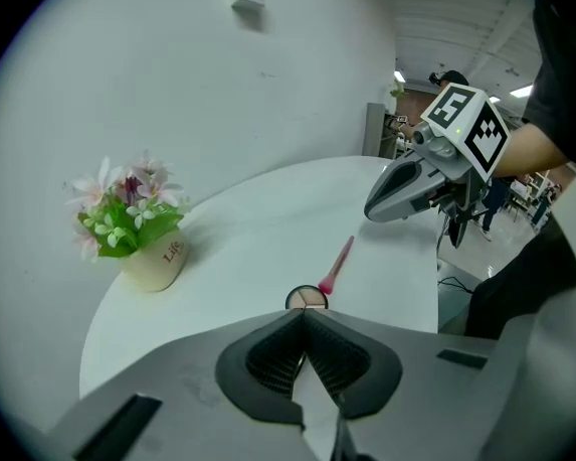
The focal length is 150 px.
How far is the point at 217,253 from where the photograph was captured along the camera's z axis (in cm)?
25.4

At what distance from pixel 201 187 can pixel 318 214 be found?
1.061 ft

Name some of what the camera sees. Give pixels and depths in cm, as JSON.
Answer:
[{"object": "round compact", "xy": [307, 298], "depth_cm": 16.5}]

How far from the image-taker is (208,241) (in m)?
0.28

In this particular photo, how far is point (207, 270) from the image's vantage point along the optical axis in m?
0.23

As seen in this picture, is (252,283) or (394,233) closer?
(252,283)

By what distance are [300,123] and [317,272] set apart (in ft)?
1.92

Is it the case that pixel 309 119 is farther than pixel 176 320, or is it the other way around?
pixel 309 119

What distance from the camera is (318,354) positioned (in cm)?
8.3

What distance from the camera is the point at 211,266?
233mm

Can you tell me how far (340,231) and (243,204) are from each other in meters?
0.24

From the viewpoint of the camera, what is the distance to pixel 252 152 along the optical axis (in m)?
0.46

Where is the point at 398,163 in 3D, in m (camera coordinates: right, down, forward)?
(0.155, -0.097, 0.175)

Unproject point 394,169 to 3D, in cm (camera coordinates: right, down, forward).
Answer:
(14.7, -8.7, 17.6)

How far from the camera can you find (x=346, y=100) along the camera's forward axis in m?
0.67

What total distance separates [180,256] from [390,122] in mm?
1697

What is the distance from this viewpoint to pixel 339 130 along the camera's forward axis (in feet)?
2.45

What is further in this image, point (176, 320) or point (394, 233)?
point (394, 233)
